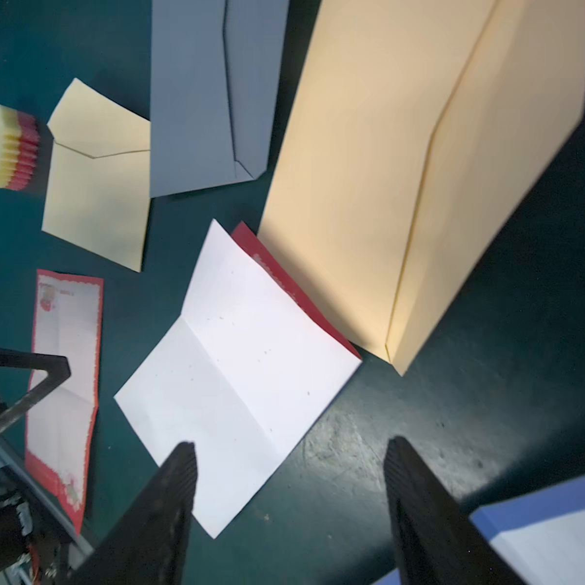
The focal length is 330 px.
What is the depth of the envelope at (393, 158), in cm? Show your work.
Physical size ~ 13.5 cm
Edge pixels: (287, 129), (524, 194)
Size in the image = sqrt((524 - 287)**2 + (194 - 129)**2) = 246 px
Depth = focal length * physical size / size in the image = 330 * 13.5 / 246 = 18.1 cm
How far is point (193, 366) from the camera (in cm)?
26.2
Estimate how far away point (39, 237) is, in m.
0.434
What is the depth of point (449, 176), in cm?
16.2
